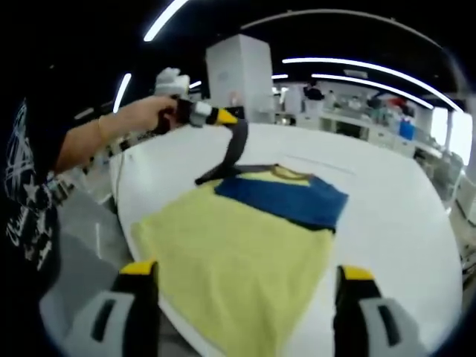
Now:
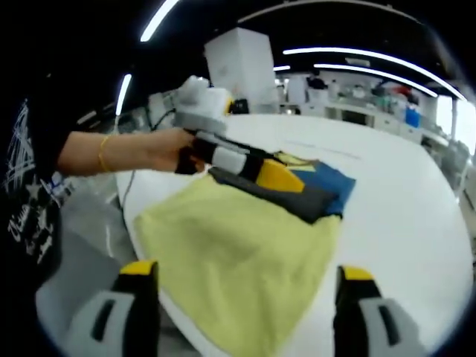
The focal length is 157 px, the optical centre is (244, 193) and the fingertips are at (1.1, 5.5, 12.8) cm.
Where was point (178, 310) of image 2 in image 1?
[178, 315]
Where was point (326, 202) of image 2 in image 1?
[319, 216]
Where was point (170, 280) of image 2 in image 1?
[169, 286]
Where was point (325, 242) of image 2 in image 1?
[318, 254]
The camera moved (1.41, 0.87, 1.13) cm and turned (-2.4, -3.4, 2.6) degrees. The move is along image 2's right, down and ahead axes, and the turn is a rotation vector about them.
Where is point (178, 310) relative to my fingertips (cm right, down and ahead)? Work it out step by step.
In image 1: (178, 315)
Lens distortion: large, but it mostly cancels out here
Without the rotation = (178, 315) rotated by (2.4, 3.4, -2.6) degrees = (196, 305)
Disparity in x = 196 - 178 = 18 px
Pixels from centre = 196 - 244 = -48 px
Depth = (focal length · move right - pixels from centre · move ahead) / disparity = (157 · 1.41 - (-48) · 1.13) / 18 = (221.37 - (-54.24)) / 18 = 275.61 / 18 = 15.3 cm
Right of the camera ≈ -8.8 cm
Down from the camera ≈ 15.7 cm
Offset = (right, down, depth) - fingertips = (-8.8, 15.7, 15.3) - (1.1, 5.5, 12.8) = (-9.9, 10.2, 2.5) cm
Between the fingers? no
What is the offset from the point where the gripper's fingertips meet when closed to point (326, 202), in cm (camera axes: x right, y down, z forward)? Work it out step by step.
In image 1: (319, 216)
Lens distortion: small
Without the rotation = (319, 216) rotated by (2.4, 3.4, -2.6) degrees = (331, 206)
Disparity in x = 331 - 326 = 5 px, too small to triangulate
Depth ≈ 25.2 cm
Right of the camera ≈ 14.7 cm
Down from the camera ≈ 1.6 cm
Offset = (right, down, depth) - fingertips = (14.7, 1.6, 25.2) - (1.1, 5.5, 12.8) = (13.6, -3.9, 12.4) cm
Between the fingers? no
